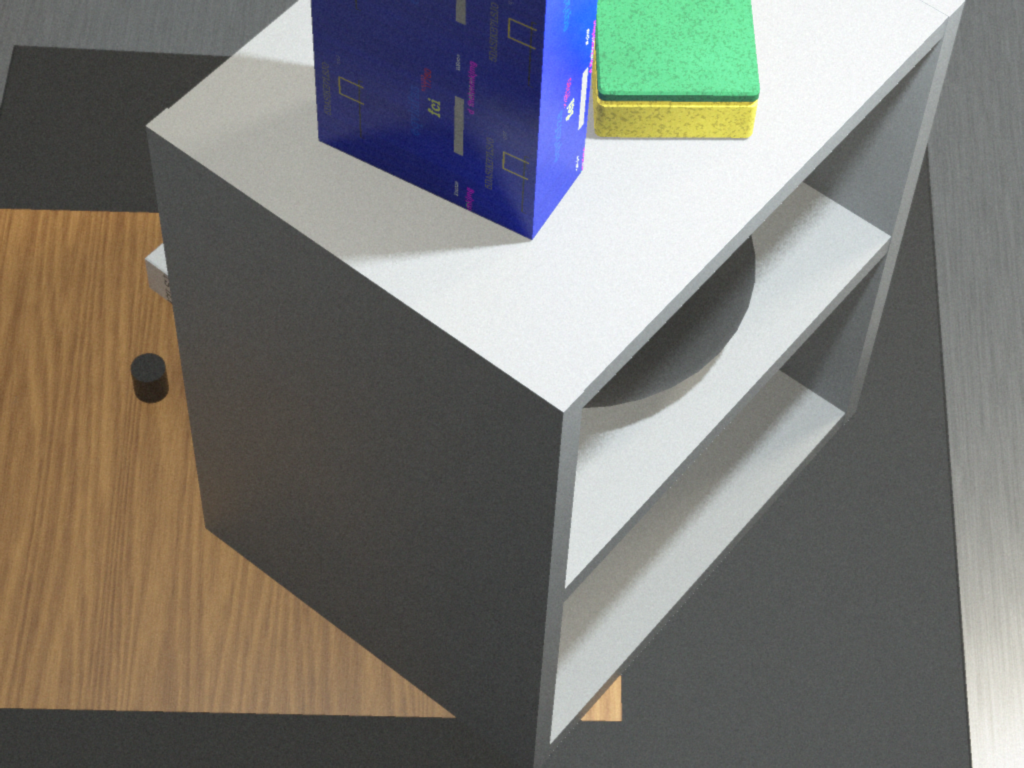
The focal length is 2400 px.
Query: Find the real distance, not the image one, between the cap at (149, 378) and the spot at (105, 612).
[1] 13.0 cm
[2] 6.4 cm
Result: 1
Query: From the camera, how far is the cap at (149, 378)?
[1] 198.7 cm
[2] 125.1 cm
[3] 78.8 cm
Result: 2
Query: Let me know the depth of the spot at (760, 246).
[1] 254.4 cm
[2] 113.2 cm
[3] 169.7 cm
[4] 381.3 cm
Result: 2
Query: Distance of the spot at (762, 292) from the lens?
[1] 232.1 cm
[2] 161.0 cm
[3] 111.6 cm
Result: 3
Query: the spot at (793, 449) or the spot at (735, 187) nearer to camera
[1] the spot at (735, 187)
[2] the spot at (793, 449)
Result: 1
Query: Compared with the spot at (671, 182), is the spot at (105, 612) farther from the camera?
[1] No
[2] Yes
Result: 2
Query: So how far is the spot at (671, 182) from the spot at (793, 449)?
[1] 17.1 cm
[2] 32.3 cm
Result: 2
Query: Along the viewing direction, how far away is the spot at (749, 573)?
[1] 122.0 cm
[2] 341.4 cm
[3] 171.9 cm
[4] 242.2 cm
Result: 1
